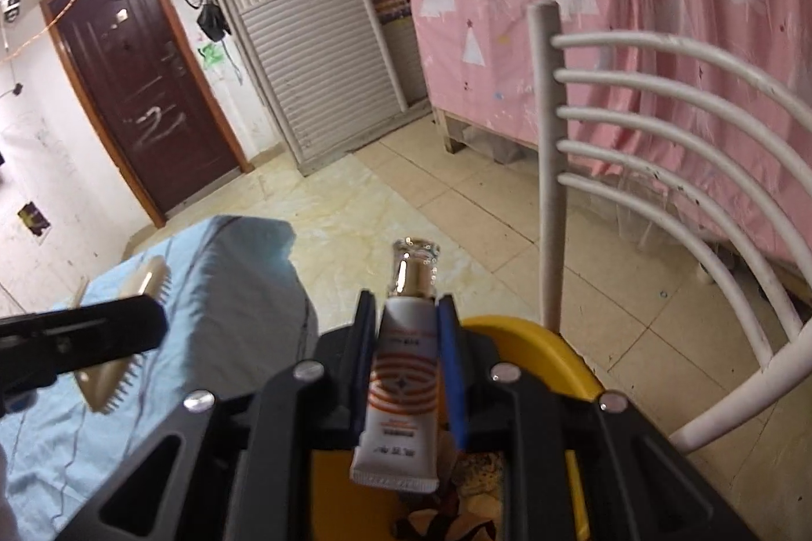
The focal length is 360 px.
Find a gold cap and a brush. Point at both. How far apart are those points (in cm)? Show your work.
Gold cap: pixel (413, 254), depth: about 12.4 cm
Brush: pixel (148, 280), depth: about 11.0 cm
Offset across the image: about 10.2 cm
Depth offset = 12.4 - 11.0 = 1.4 cm
Total distance = sqrt(offset across the image^2 + depth offset^2) = sqrt(10.2^2 + 1.4^2) = 10.3 cm
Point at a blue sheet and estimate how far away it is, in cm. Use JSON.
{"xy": [239, 307], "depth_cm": 27.8}
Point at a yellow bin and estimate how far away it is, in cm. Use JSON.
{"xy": [351, 519], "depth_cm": 22.4}
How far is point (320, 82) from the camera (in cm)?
186.2
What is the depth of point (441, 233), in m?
1.352
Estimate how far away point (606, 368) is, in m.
0.765
